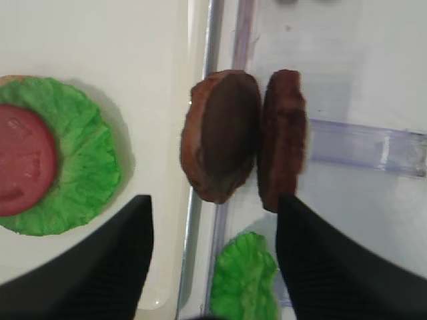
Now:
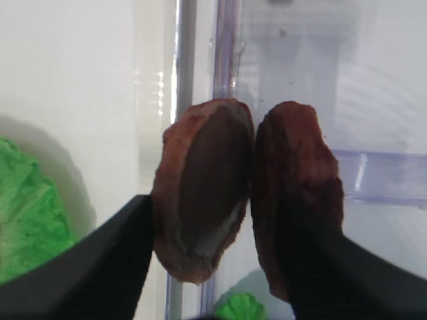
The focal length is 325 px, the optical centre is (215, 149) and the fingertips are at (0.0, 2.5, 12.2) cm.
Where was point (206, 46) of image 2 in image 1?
[229, 34]
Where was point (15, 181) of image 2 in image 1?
[81, 123]
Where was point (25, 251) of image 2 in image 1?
[81, 180]
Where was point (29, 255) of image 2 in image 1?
[83, 183]
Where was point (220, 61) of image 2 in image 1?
[239, 46]
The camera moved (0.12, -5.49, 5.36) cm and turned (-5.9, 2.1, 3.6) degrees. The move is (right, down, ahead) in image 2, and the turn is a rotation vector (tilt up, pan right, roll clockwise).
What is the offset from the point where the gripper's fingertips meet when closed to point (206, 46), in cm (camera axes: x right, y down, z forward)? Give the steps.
In image 1: (229, 34)
Lens distortion: small
Without the rotation = (229, 34) rotated by (5.9, -2.1, -3.6) degrees = (209, -5)
Parallax in y = -5 - 46 = -51 px
Pixels from centre = -5 - 149 = -154 px
Depth = (focal length · move down - pixels from centre · move ahead) / parallax = (325 · (-5.49) - (-154) · 5.36) / (-51) = (-1784.25 - (-825.44)) / (-51) = -958.81 / (-51) = 18.8 cm
Right of the camera = (x - centre x) · depth / focal length = (206 - 215) · 18.8 / 325 = -0.5 cm
Down from the camera = (y - centre y) · depth / focal length = (46 - 149) · 18.8 / 325 = -6.0 cm
Offset = (right, down, depth) - fingertips = (-0.5, -6.0, 18.8) - (0.0, 2.5, 12.2) = (-0.5, -8.5, 6.6) cm
Between the fingers? no
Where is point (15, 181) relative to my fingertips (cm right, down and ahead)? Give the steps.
In image 1: (81, 123)
Lens distortion: small
Without the rotation = (81, 123) rotated by (5.9, -2.1, -3.6) degrees = (63, 97)
Parallax in y = 97 - 181 = -84 px
Pixels from centre = 97 - 149 = -52 px
Depth = (focal length · move down - pixels from centre · move ahead) / parallax = (325 · (-5.49) - (-52) · 5.36) / (-84) = (-1784.25 - (-278.72)) / (-84) = -1505.53 / (-84) = 17.9 cm
Right of the camera = (x - centre x) · depth / focal length = (15 - 215) · 17.9 / 325 = -11.0 cm
Down from the camera = (y - centre y) · depth / focal length = (181 - 149) · 17.9 / 325 = 1.8 cm
Offset = (right, down, depth) - fingertips = (-11.0, 1.8, 17.9) - (0.0, 2.5, 12.2) = (-11.0, -0.7, 5.7) cm
Between the fingers? no
